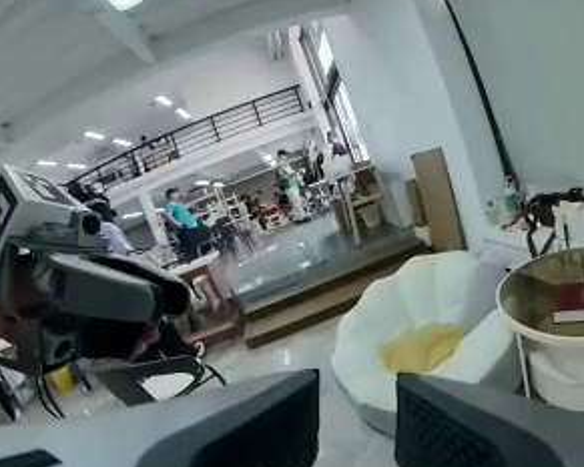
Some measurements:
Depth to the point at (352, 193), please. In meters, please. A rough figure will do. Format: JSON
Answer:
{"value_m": 3.79}
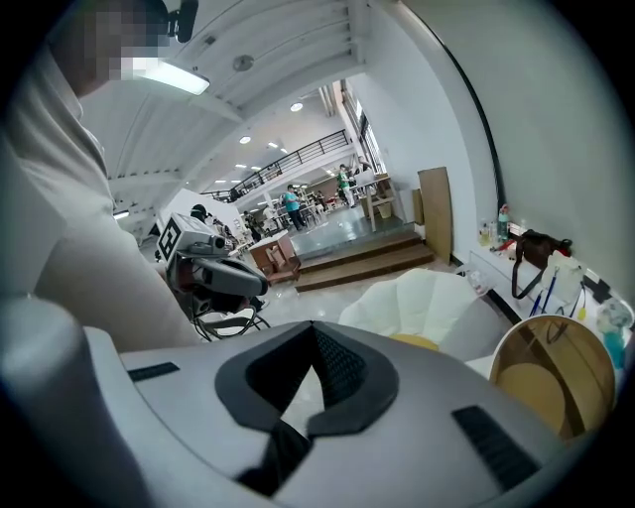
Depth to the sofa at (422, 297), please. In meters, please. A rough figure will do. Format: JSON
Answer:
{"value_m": 0.73}
